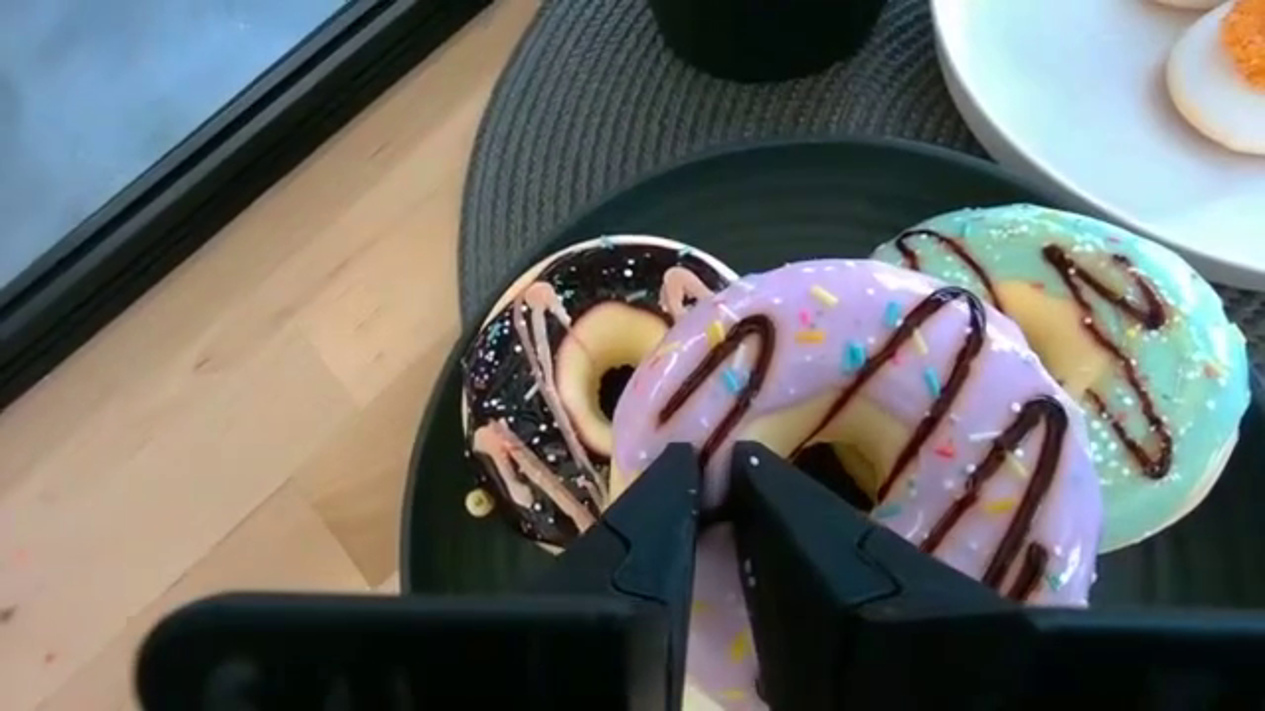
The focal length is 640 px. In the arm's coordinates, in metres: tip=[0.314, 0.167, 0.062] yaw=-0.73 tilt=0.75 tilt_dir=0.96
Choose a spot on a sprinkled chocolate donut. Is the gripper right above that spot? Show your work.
Sprinkled chocolate donut: pixel (590, 307)
Going straight down, the gripper lands at: (697, 473)
Error right in the image ≈ -0.026 m
Error up in the image ≈ 0.048 m
Image right, in the arm's axes = (cos(yaw), sin(yaw)) = (cos(-0.73), sin(-0.73)) = (0.745, -0.667)
Image up, in the arm's axes = (-sin(yaw), cos(yaw)) = (0.667, 0.745)
Move = error right · image right + error up · image up = -0.026 · (0.745, -0.667) + 0.048 · (0.667, 0.745) = (0.013, 0.053) m
New position = tip + move = (0.314, 0.167) + (0.013, 0.053) = (0.327, 0.220) m
Length of the move = √(0.013² + 0.053²) = 0.055 m
Lined up (within 0.02 m)? 0.055 ≥ 0.02, so no
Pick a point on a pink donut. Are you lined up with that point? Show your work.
Pink donut: pixel (844, 354)
Going straight down, the gripper lands at: (697, 473)
Error right in the image ≈ 0.024 m
Error up in the image ≈ 0.016 m
Image right, in the arm's axes = (cos(yaw), sin(yaw)) = (cos(-0.73), sin(-0.73)) = (0.745, -0.667)
Image up, in the arm's axes = (-sin(yaw), cos(yaw)) = (0.667, 0.745)
Move = error right · image right + error up · image up = 0.024 · (0.745, -0.667) + 0.016 · (0.667, 0.745) = (0.029, -0.004) m
New position = tip + move = (0.314, 0.167) + (0.029, -0.004) = (0.343, 0.163) m
Length of the move = √(0.029² + (-0.004)²) = 0.029 m
Lined up (within 0.02 m)? 0.029 ≥ 0.02, so no
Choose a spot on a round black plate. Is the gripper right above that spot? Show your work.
Round black plate: pixel (775, 204)
Going straight down, the gripper lands at: (697, 473)
Error right in the image ≈ 0.024 m
Error up in the image ≈ 0.084 m
Image right, in the arm's axes = (cos(yaw), sin(yaw)) = (cos(-0.73), sin(-0.73)) = (0.745, -0.667)
Image up, in the arm's axes = (-sin(yaw), cos(yaw)) = (0.667, 0.745)
Move = error right · image right + error up · image up = 0.024 · (0.745, -0.667) + 0.084 · (0.667, 0.745) = (0.074, 0.047) m
New position = tip + move = (0.314, 0.167) + (0.074, 0.047) = (0.388, 0.214) m
Length of the move = √(0.074² + 0.047²) = 0.088 m
Lined up (within 0.02 m)? 0.088 ≥ 0.02, so no
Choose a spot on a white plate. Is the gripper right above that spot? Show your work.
White plate: pixel (1052, 62)
Going straight down, the gripper lands at: (697, 473)
Error right in the image ≈ 0.114 m
Error up in the image ≈ 0.137 m
Image right, in the arm's axes = (cos(yaw), sin(yaw)) = (cos(-0.73), sin(-0.73)) = (0.745, -0.667)
Image up, in the arm's axes = (-sin(yaw), cos(yaw)) = (0.667, 0.745)
Move = error right · image right + error up · image up = 0.114 · (0.745, -0.667) + 0.137 · (0.667, 0.745) = (0.176, 0.026) m
New position = tip + move = (0.314, 0.167) + (0.176, 0.026) = (0.490, 0.193) m
Length of the move = √(0.176² + 0.026²) = 0.178 m
Lined up (within 0.02 m)? 0.178 ≥ 0.02, so no
